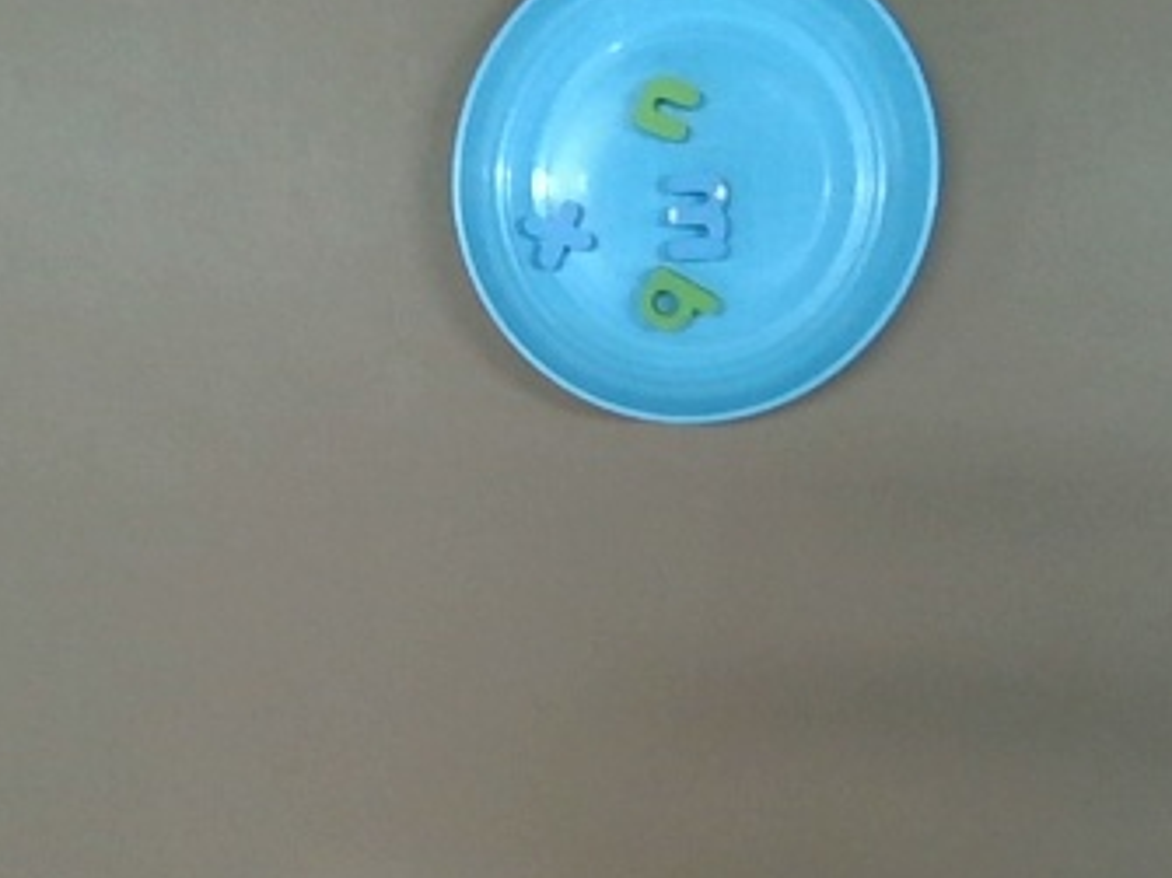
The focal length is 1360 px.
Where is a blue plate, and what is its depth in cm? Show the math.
Location: (697, 155)
Edges: (456, 173), (939, 173)
Apparent span = 939 − 456 = 483 px
Real span ≈ 19.8 cm
Distance from the camera = focal length × real span / apparent span = 1360 × 19.8 / 483 = 55.8 cm
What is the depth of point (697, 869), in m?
0.653
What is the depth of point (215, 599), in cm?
64.1
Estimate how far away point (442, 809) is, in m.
0.656
